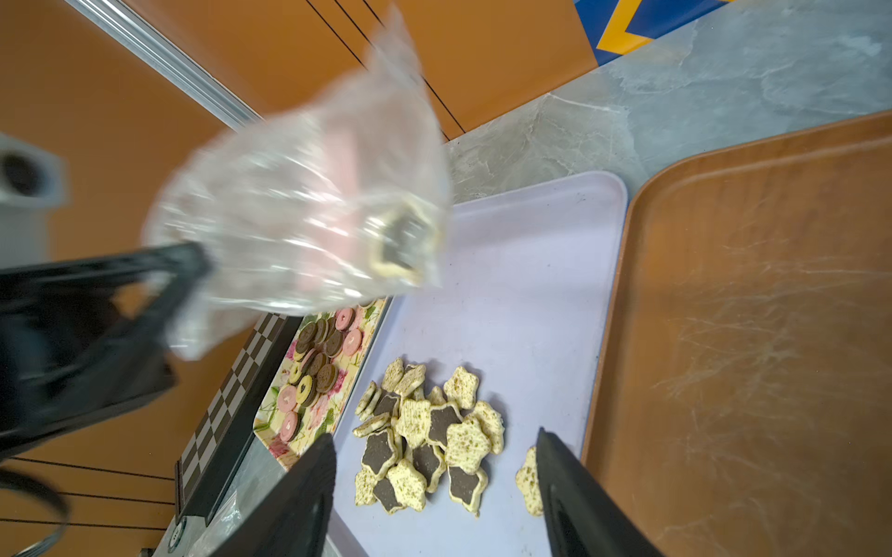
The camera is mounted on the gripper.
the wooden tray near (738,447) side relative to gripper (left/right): right
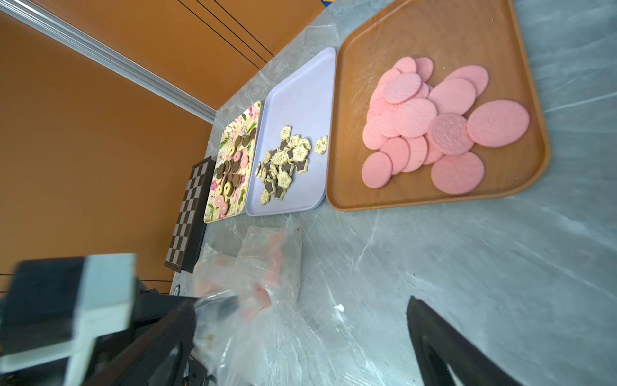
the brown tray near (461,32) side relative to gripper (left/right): right
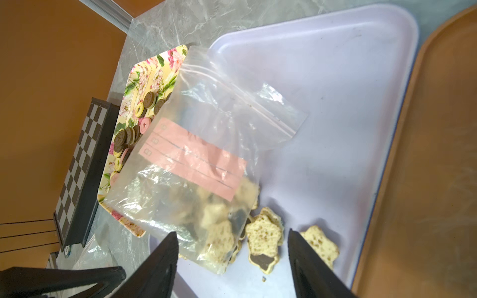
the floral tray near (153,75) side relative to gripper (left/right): left
